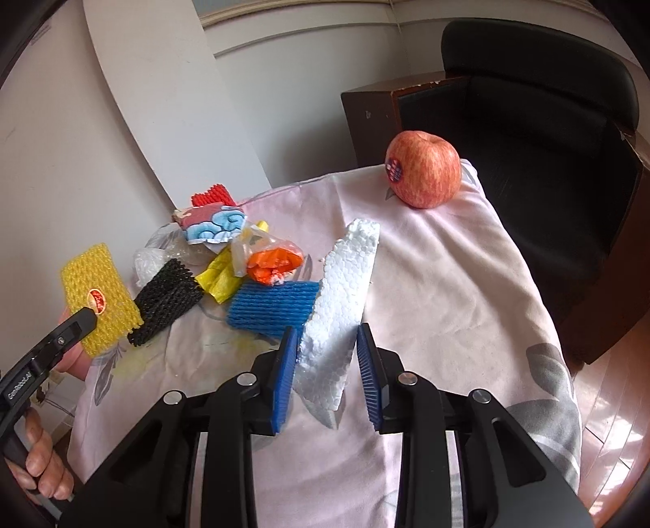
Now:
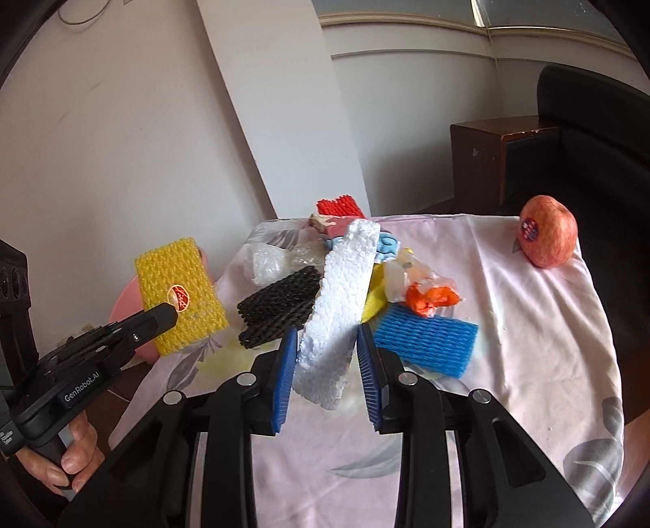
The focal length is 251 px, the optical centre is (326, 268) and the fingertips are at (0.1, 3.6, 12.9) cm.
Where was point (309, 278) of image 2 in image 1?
[172, 270]
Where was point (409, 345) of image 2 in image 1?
[256, 316]
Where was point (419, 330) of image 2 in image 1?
[267, 299]
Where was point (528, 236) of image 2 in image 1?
[394, 177]
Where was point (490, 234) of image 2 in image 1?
[359, 187]
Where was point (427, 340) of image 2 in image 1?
[274, 309]
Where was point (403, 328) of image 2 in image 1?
[252, 300]
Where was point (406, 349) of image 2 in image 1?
[253, 321]
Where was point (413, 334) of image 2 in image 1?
[261, 305]
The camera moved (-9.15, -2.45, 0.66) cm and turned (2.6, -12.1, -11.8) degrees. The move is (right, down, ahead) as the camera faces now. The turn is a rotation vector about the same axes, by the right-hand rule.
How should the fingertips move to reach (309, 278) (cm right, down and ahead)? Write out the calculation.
Same point in image 1: (172, 270)
Lens distortion: too large to triangulate
Estimated depth ~ 25.0 cm
Right of the camera = (x - centre x) * depth / focal length = (309 - 326) * 25.0 / 251 = -1.7 cm
Down from the camera = (y - centre y) * depth / focal length = (278 - 268) * 25.0 / 251 = 1.0 cm
Offset = (right, down, depth) - fingertips = (-1.7, 1.0, 25.0) - (0.1, 3.6, 12.9) = (-1.8, -2.6, 12.1) cm
Would closing now pinch that exact spot? no
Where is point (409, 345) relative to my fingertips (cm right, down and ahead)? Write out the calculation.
Same point in image 1: (256, 316)
Lens distortion: too large to triangulate
Estimated depth ~ 19.4 cm
Right of the camera ~ 6.9 cm
Down from the camera ~ 6.4 cm
Offset = (right, down, depth) - fingertips = (6.9, 6.4, 19.4) - (0.1, 3.6, 12.9) = (6.8, 2.8, 6.5) cm
Would closing now pinch that exact spot? no
